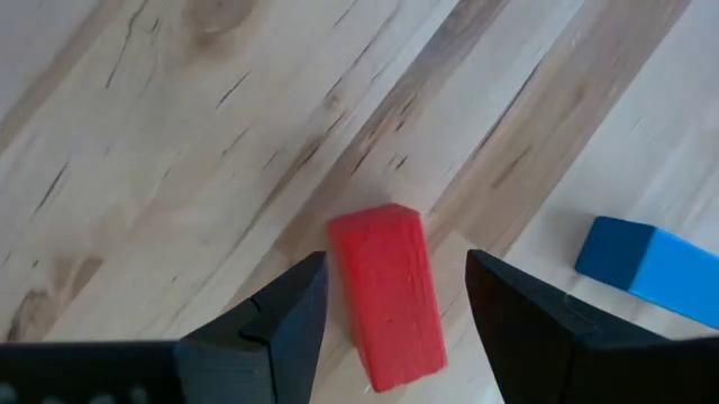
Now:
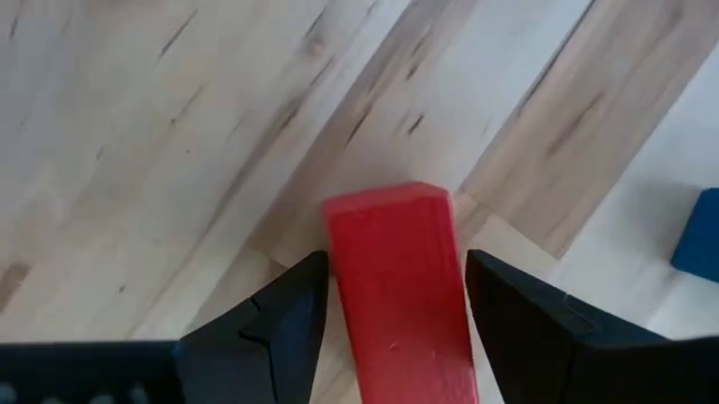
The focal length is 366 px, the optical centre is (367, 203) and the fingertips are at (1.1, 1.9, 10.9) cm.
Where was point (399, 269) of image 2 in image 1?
[390, 267]
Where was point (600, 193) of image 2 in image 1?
[527, 217]
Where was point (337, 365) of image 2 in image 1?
[338, 336]
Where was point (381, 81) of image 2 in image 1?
[378, 131]
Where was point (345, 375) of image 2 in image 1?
[344, 344]
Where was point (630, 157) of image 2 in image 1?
[548, 192]
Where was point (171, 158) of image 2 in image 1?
[220, 180]
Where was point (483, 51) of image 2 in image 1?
[450, 113]
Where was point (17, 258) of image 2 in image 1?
[94, 253]
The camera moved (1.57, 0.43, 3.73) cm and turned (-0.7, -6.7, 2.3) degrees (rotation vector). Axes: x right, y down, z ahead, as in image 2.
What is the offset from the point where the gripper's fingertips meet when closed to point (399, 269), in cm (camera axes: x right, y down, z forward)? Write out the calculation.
Match in image 1: (390, 267)
Lens distortion: small
Corrected for the turn = (390, 267) rotated by (0.7, 6.7, -2.3) degrees = (436, 261)
Disparity in x = 436 − 399 = 37 px
Pixels from centre = 436 − 367 = 69 px
Depth = (focal length × move right − pixels from centre × move ahead) / disparity = (366 × 1.57 − 69 × 3.73) / 37 = (574.62 − 257.37) / 37 = 317.25 / 37 = 8.6 cm
Right of the camera = (x − centre x) × depth / focal length = (399 − 367) × 8.6 / 366 = 0.8 cm
Down from the camera = (y − centre y) × depth / focal length = (269 − 203) × 8.6 / 366 = 1.6 cm
From the fingertips = (right, down, depth) − fingertips = (0.8, 1.6, 8.6) − (1.1, 1.9, 10.9) = (-0.3, -0.3, -2.3) cm
Between the fingers? maybe
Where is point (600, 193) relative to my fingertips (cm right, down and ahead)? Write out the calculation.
Match in image 1: (527, 217)
Lens distortion: small
Corrected for the turn = (527, 217) rotated by (0.7, 6.7, -2.3) degrees = (581, 206)
Disparity in x = 581 − 600 = -19 px
Pixels from centre = 581 − 367 = 214 px
Depth = (focal length × move right − pixels from centre × move ahead) / disparity = (366 × 1.57 − 214 × 3.73) / (-19) = (574.62 − 798.22) / (-19) = -223.6 / (-19) = 11.8 cm
Right of the camera = (x − centre x) × depth / focal length = (600 − 367) × 11.8 / 366 = 7.5 cm
Down from the camera = (y − centre y) × depth / focal length = (193 − 203) × 11.8 / 366 = -0.3 cm
From the fingertips = (right, down, depth) − fingertips = (7.5, -0.3, 11.8) − (1.1, 1.9, 10.9) = (6.4, -2.2, 0.9) cm
Between the fingers? no
